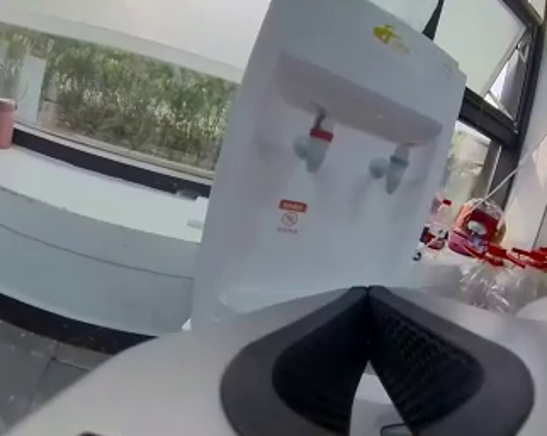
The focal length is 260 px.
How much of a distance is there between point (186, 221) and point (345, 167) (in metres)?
0.48

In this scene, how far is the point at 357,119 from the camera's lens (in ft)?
0.94

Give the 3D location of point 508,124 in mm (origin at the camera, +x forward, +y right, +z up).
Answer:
(922, 1237, 471)

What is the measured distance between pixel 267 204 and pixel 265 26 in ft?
0.66

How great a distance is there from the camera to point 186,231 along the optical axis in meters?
0.62

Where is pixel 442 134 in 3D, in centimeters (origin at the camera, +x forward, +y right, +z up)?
(28.9, 23.0, 11.2)

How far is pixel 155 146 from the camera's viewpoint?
0.88 metres

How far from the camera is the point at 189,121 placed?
2.805ft

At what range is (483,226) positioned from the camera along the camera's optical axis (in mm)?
898

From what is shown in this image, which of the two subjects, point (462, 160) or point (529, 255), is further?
point (462, 160)

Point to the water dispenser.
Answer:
(327,178)

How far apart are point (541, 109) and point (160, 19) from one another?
1.84 metres

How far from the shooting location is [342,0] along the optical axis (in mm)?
212

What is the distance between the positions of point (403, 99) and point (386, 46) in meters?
0.07

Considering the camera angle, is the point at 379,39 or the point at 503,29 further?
the point at 503,29

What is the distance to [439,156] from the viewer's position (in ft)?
0.99

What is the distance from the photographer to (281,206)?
0.33 metres

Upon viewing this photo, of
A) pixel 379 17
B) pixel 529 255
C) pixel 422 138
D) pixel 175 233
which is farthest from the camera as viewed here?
pixel 529 255
